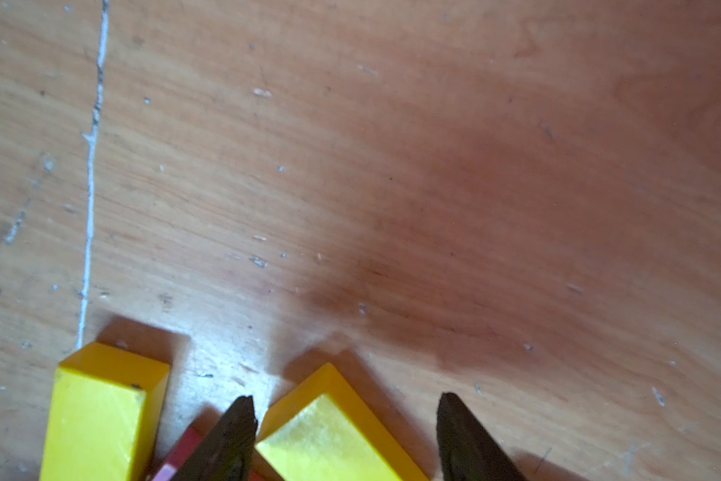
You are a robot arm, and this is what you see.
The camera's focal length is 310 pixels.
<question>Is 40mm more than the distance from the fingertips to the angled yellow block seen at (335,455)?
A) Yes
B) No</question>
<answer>A) Yes</answer>
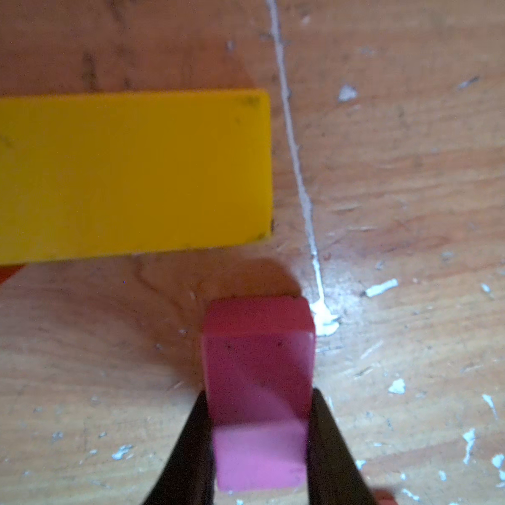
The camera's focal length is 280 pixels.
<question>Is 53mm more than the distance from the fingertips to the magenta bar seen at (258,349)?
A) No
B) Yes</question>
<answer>B) Yes</answer>
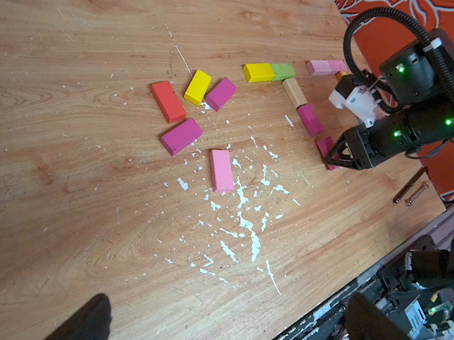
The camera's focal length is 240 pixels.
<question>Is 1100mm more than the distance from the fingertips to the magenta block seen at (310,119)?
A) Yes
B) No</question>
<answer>A) Yes</answer>
